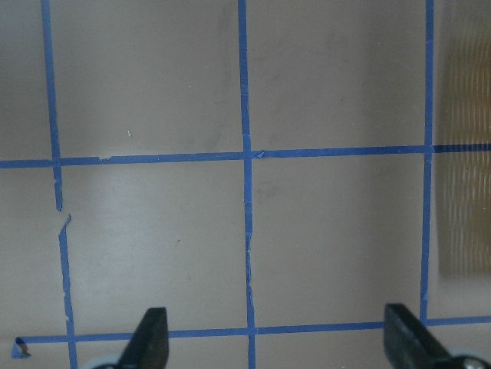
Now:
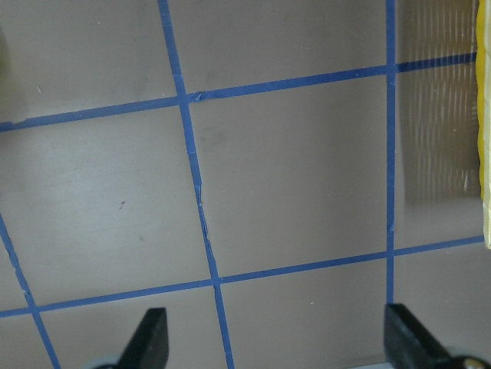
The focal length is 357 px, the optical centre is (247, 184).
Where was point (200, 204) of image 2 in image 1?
[248, 251]
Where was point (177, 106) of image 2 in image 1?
[242, 160]
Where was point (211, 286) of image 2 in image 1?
[246, 335]
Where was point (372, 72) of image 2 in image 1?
[412, 150]
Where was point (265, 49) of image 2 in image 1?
[322, 122]
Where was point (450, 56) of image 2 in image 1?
[480, 144]
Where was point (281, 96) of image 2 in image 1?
[332, 162]
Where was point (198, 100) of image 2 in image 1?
[260, 157]
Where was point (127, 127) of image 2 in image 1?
[196, 174]
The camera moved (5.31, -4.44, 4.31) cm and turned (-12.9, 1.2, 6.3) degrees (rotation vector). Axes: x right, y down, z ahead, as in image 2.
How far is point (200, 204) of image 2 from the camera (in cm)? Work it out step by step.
Match in image 1: (248, 251)
Lens distortion: small
Without the rotation = (248, 251) rotated by (12.9, -1.2, -6.3) degrees = (243, 170)
Shift in x = 243 - 200 = 43 px
Pixels from centre = 243 - 247 = -4 px
Depth = (focal length * move right - pixels from centre * move ahead) / shift = (357 * 5.31 - (-4) * 4.31) / 43 = (1895.67 - (-17.24)) / 43 = 1912.91 / 43 = 44.5 cm
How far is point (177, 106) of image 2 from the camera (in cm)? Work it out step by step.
Match in image 1: (242, 160)
Lens distortion: small
Without the rotation = (242, 160) rotated by (12.9, -1.2, -6.3) degrees = (227, 78)
Shift in x = 227 - 177 = 50 px
Pixels from centre = 227 - 247 = -20 px
Depth = (focal length * move right - pixels from centre * move ahead) / shift = (357 * 5.31 - (-20) * 4.31) / 50 = (1895.67 - (-86.2)) / 50 = 1981.87 / 50 = 39.6 cm
